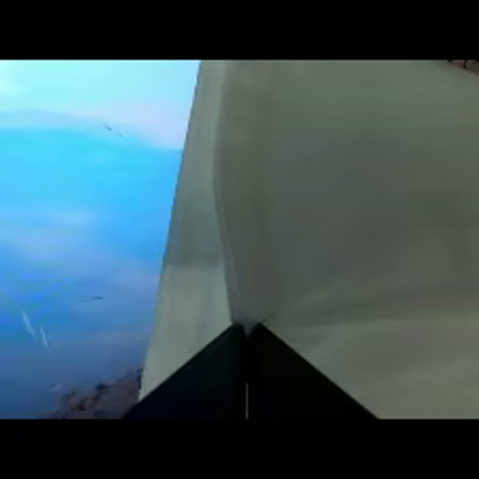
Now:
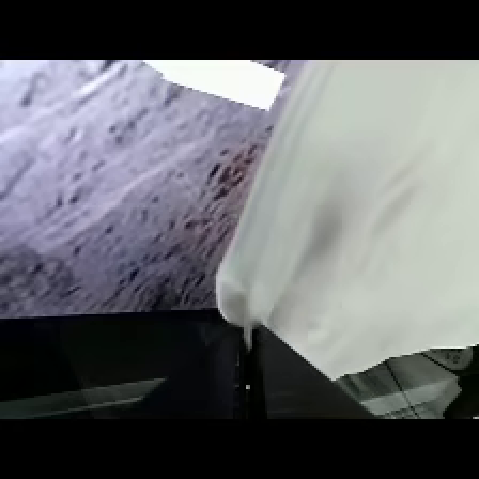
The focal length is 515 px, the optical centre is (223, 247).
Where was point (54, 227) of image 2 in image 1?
out of view
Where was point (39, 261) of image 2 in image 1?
out of view
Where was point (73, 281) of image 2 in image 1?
out of view
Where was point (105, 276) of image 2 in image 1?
out of view
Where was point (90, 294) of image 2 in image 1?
out of view
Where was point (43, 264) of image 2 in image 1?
out of view
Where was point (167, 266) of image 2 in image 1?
out of view
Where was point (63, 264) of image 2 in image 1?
out of view
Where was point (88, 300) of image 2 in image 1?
out of view
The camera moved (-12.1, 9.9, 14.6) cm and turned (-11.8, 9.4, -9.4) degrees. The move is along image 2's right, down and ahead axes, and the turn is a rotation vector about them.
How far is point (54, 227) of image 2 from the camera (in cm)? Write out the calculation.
Match in image 1: out of view, so can't triangulate
Estimated depth ≈ 13.6 cm
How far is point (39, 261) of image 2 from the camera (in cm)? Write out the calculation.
Match in image 1: out of view, so can't triangulate
Estimated depth ≈ 14.0 cm
